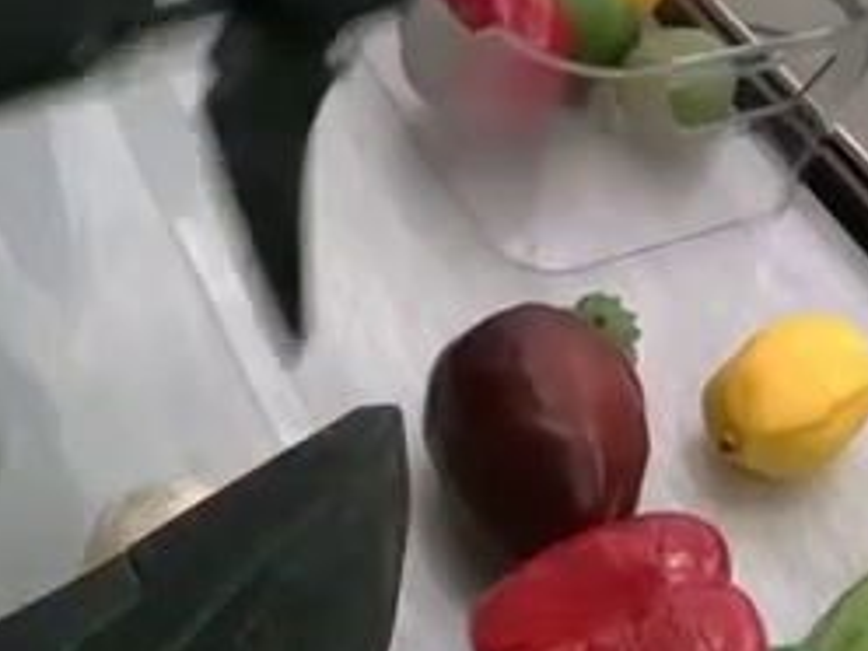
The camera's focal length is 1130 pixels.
In this photo, which edge of the lemon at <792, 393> faces toward the red pepper at <614, 631>: left or right?
left
Which way should the wrist shift in the image, left or right, to go from hovering above the red pepper at <614, 631> to hovering above the lemon?
right
